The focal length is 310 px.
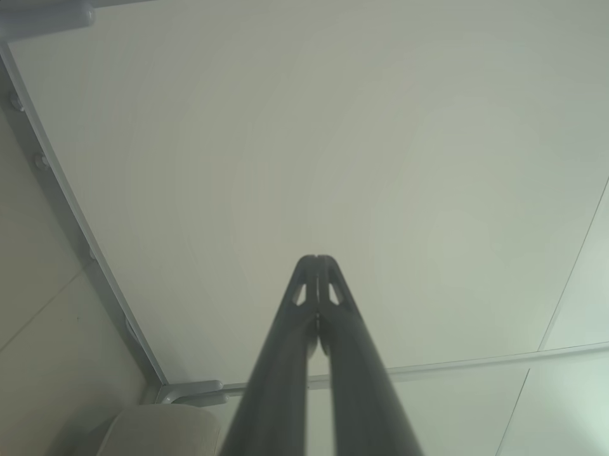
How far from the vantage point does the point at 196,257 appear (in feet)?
2.406

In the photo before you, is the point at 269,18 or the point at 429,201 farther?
the point at 429,201

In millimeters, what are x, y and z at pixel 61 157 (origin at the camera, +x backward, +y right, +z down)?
(-619, -473, -138)

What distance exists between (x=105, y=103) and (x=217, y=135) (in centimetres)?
20.3

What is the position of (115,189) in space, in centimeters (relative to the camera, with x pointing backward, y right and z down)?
(-65.2, -38.7, -7.8)

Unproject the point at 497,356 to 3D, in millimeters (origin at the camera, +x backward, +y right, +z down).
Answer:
(-898, 599, 401)

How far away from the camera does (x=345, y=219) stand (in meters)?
0.694

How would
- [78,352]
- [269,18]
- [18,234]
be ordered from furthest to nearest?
[78,352], [18,234], [269,18]

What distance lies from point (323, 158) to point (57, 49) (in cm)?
49.4

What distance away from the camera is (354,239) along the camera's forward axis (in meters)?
0.720

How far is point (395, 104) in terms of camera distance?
1.910 feet

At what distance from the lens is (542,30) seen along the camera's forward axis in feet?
1.717

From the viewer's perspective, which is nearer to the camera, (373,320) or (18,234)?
(18,234)

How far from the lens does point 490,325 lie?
843 millimetres

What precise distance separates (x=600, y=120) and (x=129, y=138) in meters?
0.942

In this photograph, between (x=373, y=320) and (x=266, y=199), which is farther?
(x=373, y=320)

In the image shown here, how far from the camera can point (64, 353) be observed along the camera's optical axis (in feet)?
2.199

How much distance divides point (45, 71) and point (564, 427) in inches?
72.53

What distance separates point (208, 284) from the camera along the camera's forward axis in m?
0.773

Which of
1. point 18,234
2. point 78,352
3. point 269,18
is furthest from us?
point 78,352

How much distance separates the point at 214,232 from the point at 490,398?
1028 millimetres

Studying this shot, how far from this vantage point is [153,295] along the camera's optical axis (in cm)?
78.5

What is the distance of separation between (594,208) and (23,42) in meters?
1.197
